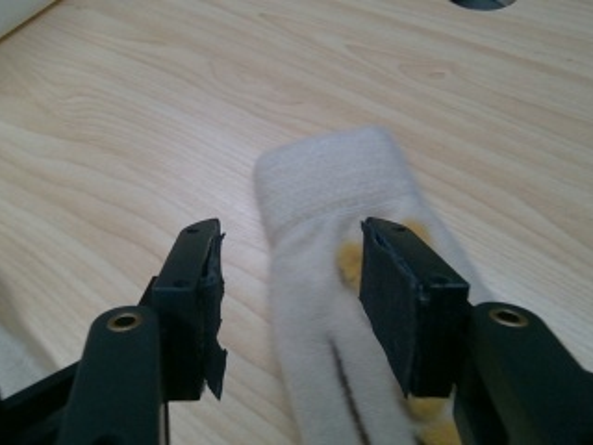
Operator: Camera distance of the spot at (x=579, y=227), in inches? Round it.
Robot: I'd say 8 inches.
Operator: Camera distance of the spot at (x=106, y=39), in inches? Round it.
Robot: I'd say 12 inches.
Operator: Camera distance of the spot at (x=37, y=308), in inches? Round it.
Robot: I'd say 7 inches.
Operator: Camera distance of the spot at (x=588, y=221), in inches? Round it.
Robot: I'd say 8 inches.
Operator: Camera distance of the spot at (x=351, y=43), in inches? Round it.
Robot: I'd say 11 inches.
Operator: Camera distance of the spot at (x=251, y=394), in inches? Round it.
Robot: I'd say 6 inches.
